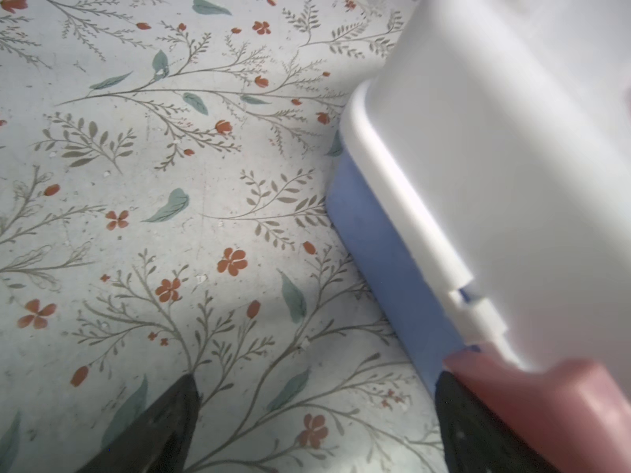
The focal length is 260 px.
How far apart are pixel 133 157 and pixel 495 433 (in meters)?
0.211

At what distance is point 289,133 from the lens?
0.661 ft

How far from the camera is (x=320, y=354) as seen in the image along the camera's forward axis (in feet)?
0.500

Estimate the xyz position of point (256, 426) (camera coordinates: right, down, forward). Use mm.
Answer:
(-29, 89, 134)

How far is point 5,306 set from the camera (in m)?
0.128

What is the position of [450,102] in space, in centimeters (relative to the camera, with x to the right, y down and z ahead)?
(4.0, -3.7, 7.9)

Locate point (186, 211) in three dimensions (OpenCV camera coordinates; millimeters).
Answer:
(-79, -14, 164)

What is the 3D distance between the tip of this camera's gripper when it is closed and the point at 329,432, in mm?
65

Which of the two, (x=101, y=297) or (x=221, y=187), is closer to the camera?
(x=101, y=297)

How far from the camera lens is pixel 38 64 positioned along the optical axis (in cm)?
17.5

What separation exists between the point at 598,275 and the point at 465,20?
0.234 ft

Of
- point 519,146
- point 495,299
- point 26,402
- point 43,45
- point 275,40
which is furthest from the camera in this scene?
point 275,40

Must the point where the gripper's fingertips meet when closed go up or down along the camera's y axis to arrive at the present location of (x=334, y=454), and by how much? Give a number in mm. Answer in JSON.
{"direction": "down", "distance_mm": 54}

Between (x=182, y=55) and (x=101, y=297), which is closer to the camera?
(x=101, y=297)

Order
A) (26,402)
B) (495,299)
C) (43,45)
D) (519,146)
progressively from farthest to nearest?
(43,45) > (26,402) > (495,299) > (519,146)

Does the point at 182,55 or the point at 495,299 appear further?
the point at 182,55

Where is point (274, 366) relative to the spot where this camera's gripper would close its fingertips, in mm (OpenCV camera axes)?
(-22, 15, 51)

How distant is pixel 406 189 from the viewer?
101 millimetres

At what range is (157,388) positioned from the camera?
0.130 m

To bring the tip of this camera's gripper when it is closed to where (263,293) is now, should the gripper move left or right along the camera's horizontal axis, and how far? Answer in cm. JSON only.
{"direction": "left", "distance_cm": 3.0}

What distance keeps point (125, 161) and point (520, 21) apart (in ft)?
0.653

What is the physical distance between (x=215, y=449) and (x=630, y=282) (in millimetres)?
162

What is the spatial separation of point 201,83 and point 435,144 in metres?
0.185

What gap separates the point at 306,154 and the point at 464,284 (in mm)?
140

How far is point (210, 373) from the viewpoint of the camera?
0.450ft

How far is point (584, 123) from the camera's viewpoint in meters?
0.063

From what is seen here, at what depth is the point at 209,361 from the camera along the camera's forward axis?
0.139m
